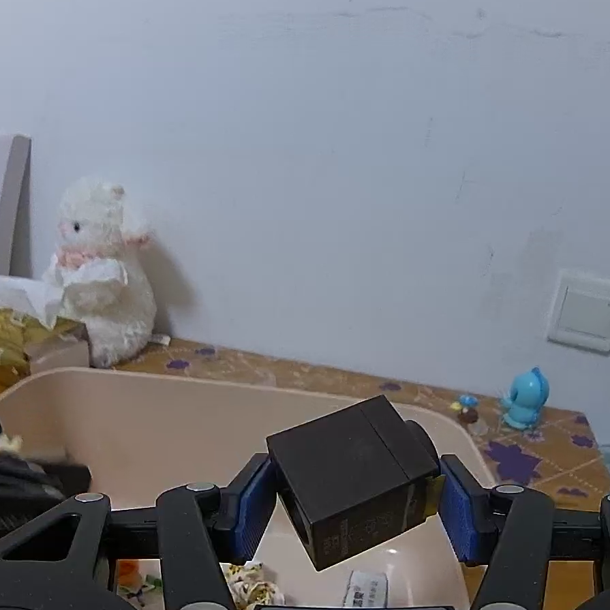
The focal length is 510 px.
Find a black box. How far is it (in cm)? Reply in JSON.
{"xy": [360, 475], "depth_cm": 12.1}
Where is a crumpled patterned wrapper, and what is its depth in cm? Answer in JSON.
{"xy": [250, 590], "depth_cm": 27.7}
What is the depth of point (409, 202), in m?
0.576
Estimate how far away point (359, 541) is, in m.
0.124
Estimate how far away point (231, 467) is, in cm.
34.0
